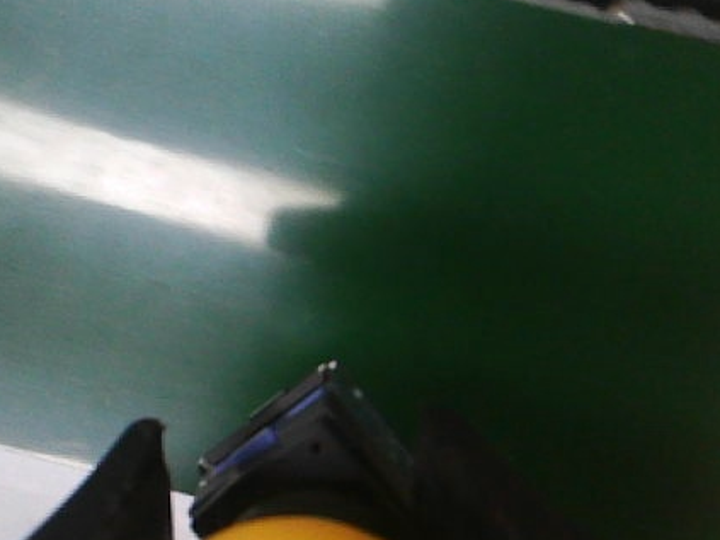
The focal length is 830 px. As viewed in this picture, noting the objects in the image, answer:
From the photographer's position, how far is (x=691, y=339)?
0.657 feet

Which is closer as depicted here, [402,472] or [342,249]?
[402,472]

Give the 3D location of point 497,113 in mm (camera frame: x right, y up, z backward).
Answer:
(32, 36, -196)

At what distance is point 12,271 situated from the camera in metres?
0.20

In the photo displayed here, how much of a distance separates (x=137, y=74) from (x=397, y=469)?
0.392ft

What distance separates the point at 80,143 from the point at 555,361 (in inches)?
4.85

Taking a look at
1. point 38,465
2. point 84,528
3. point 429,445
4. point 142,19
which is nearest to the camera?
point 84,528

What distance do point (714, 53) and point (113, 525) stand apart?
0.566 feet

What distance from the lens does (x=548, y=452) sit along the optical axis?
201 millimetres

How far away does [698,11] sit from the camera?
225mm

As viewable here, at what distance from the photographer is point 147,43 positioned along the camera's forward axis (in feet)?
0.64

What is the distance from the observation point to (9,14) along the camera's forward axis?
0.19m

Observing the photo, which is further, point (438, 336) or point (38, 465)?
point (38, 465)

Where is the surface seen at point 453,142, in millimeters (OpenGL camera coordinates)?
(22, 30, -196)

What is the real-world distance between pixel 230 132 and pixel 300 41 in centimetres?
2.7

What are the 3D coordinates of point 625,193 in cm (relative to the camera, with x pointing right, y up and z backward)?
(6.1, 1.8, -19.7)

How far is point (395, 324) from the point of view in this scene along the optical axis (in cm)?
19.8

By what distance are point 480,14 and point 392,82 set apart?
0.03 meters

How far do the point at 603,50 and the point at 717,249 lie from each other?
2.07 inches

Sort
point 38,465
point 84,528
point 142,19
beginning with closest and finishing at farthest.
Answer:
point 84,528 < point 142,19 < point 38,465

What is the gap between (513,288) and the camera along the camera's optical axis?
19.8 centimetres

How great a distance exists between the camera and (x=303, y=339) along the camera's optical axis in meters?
0.20

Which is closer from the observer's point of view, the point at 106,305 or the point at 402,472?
the point at 402,472
